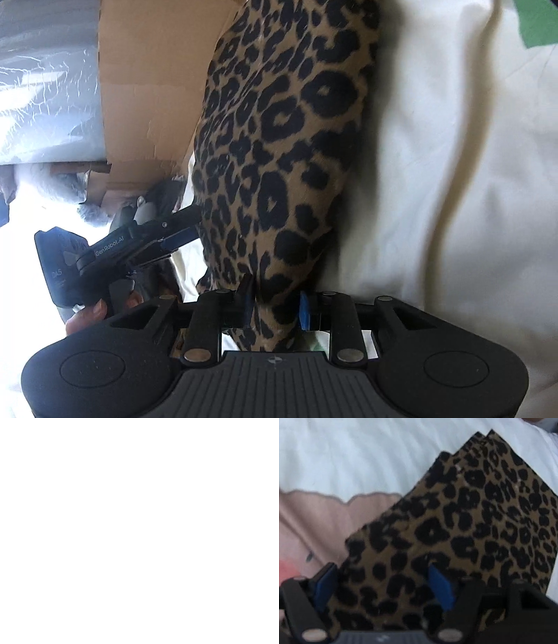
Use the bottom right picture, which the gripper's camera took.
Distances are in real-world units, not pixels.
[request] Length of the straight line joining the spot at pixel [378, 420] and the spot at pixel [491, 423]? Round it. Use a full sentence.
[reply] The actual distance between the spot at pixel [378, 420] and the spot at pixel [491, 423] is close to 7 inches.
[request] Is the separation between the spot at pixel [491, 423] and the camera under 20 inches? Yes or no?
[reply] yes
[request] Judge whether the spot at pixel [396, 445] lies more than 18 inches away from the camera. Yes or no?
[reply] no
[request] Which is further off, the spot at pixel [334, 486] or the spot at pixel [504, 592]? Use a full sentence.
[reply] Out of the spot at pixel [334, 486] and the spot at pixel [504, 592], the one further from the camera is the spot at pixel [334, 486].
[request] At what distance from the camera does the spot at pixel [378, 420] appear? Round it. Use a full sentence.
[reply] The spot at pixel [378, 420] is at a depth of 9 inches.
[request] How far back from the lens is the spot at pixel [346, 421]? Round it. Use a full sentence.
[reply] The camera is separated from the spot at pixel [346, 421] by 8 inches.
